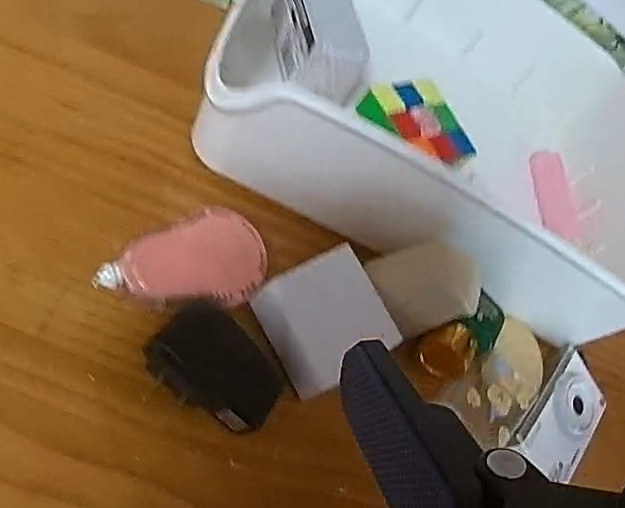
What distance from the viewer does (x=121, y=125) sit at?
284mm

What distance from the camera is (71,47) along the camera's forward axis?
289 mm

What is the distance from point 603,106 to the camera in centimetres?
43.8

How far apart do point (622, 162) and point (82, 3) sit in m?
0.406

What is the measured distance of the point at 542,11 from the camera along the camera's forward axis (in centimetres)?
40.9

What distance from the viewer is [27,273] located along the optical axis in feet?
0.753

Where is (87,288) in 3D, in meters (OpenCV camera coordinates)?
(-0.099, 0.017, 0.240)

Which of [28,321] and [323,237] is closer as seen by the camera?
[28,321]

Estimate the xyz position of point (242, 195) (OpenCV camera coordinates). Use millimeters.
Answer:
(-37, -31, 301)

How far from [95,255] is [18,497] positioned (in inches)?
4.55

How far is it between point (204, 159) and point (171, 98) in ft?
0.163

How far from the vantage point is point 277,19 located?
352 millimetres

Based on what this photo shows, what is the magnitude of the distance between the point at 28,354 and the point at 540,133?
0.440m

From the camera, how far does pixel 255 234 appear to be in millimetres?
274

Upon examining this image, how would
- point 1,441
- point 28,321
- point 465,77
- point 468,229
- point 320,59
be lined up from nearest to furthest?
point 1,441
point 28,321
point 468,229
point 320,59
point 465,77

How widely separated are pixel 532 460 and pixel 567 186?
0.211m

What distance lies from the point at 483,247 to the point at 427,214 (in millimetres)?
39

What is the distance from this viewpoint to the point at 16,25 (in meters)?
0.278

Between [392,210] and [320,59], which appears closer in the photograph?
[392,210]

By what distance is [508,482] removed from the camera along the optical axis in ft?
0.267

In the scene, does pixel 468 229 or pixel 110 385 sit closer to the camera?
pixel 110 385

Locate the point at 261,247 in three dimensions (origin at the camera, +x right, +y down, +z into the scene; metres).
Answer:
(-0.024, -0.003, 0.273)

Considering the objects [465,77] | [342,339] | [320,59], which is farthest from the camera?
[465,77]
